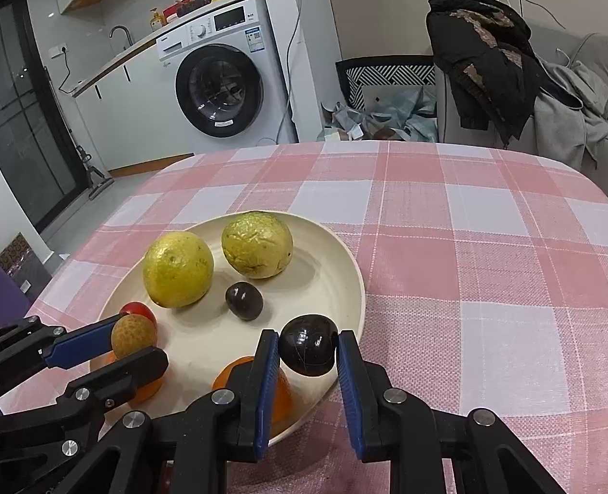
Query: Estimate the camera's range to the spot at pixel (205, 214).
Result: Close to 32 cm.
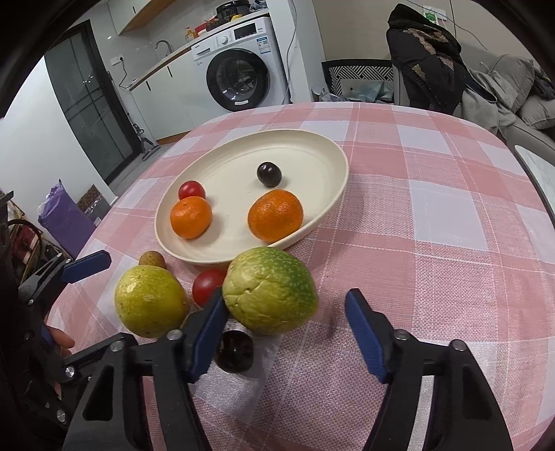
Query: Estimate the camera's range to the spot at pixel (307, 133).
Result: Close to 22 cm.
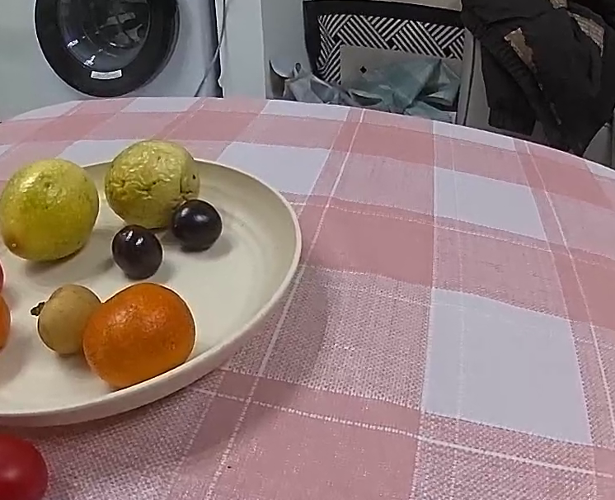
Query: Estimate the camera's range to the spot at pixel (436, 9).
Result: Close to 155 cm.
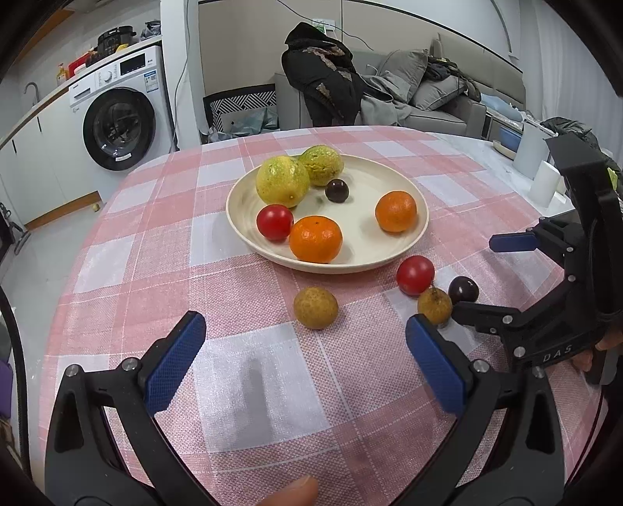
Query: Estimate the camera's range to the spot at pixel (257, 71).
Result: Close to 137 cm.
